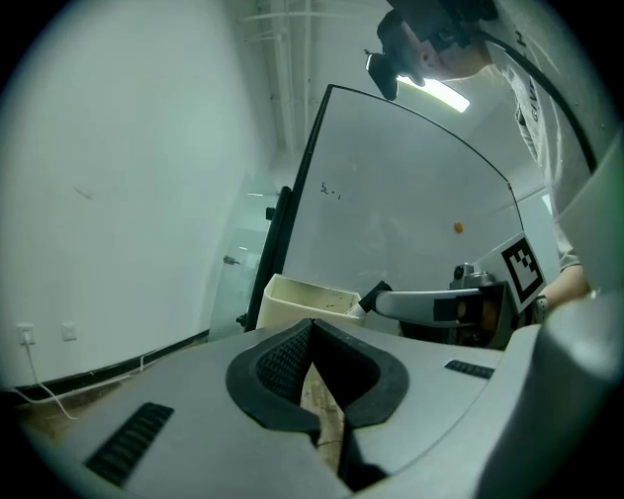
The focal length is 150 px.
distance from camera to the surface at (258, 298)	23.9 centimeters.
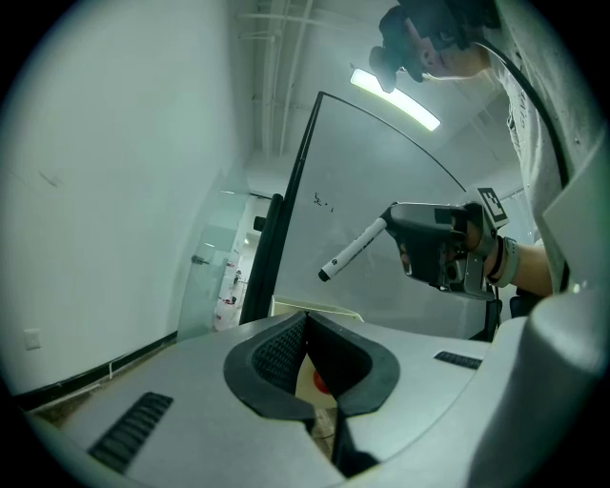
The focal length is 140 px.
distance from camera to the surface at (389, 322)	26.5 centimeters.
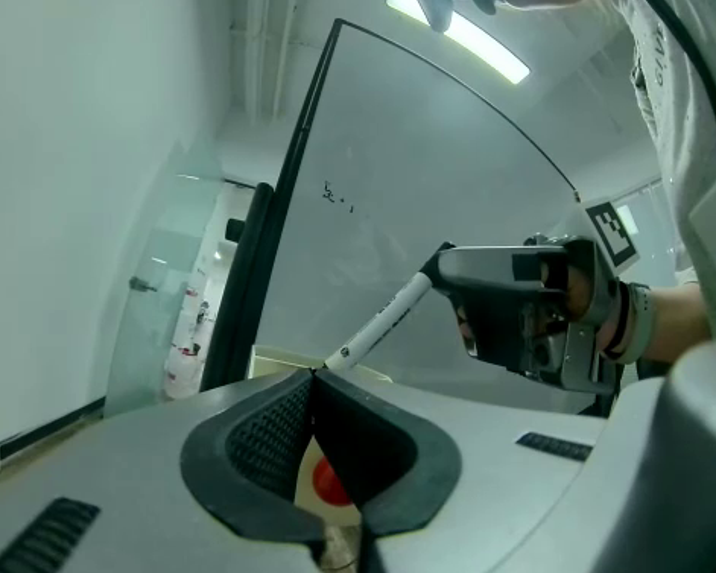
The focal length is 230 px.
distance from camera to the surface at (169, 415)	5.8 centimeters.
